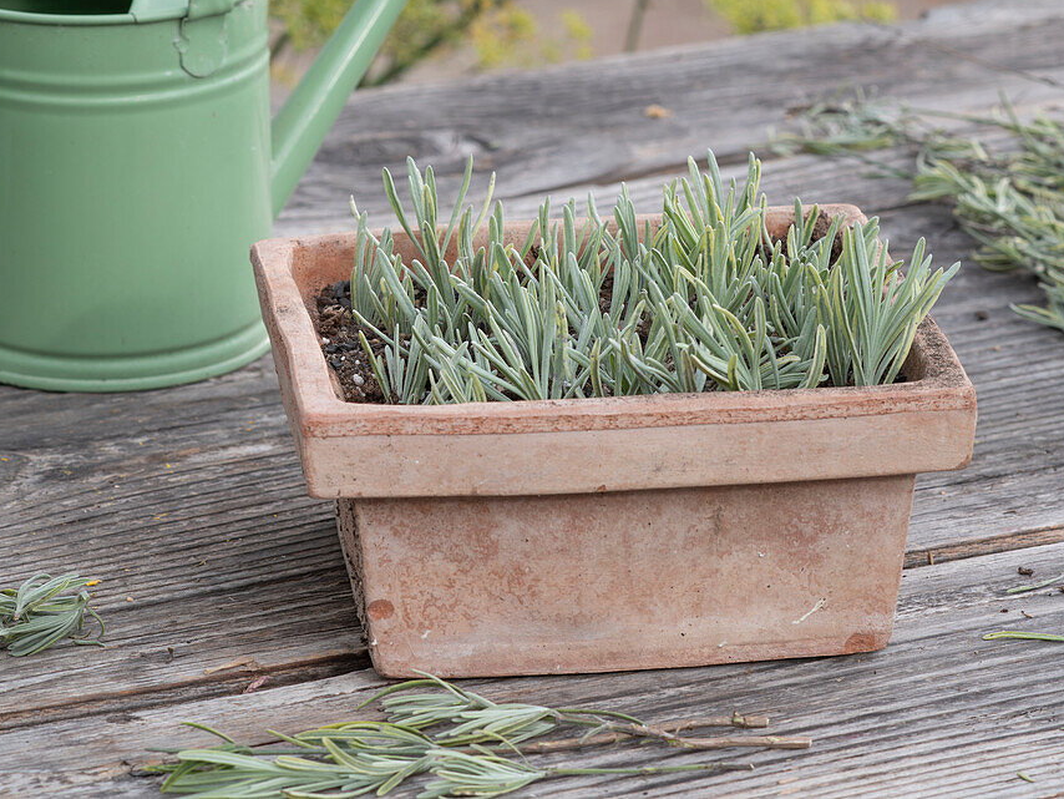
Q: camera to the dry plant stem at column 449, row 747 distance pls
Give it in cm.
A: 67.5 centimeters
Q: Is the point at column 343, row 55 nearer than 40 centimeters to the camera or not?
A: no
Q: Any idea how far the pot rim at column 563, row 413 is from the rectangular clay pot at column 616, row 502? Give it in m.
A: 0.043 meters
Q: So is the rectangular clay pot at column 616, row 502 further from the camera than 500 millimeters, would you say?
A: yes
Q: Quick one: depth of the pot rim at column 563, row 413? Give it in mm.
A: 661 millimeters
